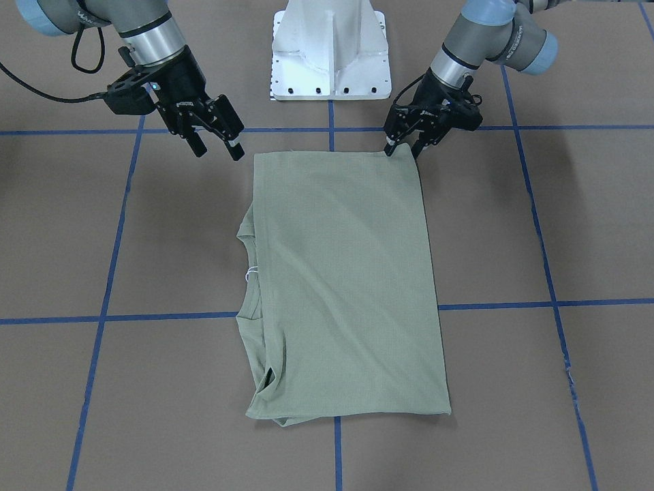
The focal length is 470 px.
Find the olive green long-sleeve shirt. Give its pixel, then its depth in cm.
(338, 309), 80.8 cm
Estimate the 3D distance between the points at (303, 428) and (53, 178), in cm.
68.6
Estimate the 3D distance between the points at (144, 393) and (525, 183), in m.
0.81
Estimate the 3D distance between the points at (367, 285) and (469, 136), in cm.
41.1
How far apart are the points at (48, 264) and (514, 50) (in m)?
0.90
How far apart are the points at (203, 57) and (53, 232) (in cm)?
49.8
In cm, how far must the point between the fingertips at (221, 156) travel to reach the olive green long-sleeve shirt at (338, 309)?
32.3
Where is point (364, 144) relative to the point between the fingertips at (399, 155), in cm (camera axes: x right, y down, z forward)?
-7.1, -2.9, 3.2
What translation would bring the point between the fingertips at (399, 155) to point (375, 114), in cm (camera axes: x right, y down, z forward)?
-4.7, -10.2, 6.6
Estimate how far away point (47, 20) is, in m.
0.62
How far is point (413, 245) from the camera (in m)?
0.88
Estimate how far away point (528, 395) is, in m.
0.78
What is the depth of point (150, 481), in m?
0.71
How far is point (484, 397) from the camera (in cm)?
78.3
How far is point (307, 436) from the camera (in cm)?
74.8
